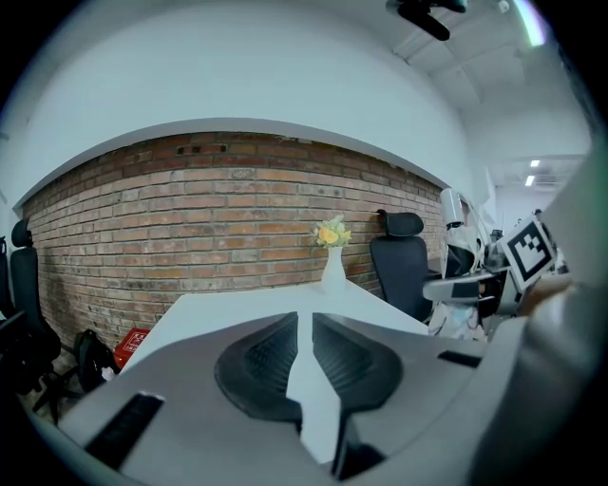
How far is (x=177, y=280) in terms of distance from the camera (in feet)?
1.69

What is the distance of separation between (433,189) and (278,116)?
4.737 ft

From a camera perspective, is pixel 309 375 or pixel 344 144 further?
pixel 344 144

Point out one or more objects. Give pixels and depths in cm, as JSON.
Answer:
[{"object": "white vase", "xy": [332, 269], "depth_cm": 58.0}]

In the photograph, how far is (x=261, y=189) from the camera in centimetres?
59.1

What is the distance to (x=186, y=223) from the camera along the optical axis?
0.51 metres

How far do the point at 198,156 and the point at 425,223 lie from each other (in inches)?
63.31

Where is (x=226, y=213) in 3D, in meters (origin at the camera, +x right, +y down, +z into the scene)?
(-0.326, -0.127, 0.557)

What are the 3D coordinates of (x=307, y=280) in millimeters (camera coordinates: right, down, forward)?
(18, 189, 710)

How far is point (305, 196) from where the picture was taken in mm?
655

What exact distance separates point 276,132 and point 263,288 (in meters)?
0.70

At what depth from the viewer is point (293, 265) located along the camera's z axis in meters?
0.68

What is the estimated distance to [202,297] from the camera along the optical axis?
524 millimetres

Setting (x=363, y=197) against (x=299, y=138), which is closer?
(x=299, y=138)

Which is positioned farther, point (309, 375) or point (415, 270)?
point (415, 270)

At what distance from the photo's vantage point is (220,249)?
567 millimetres

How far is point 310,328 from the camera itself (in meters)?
0.38

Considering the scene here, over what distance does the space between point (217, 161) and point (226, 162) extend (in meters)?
0.04
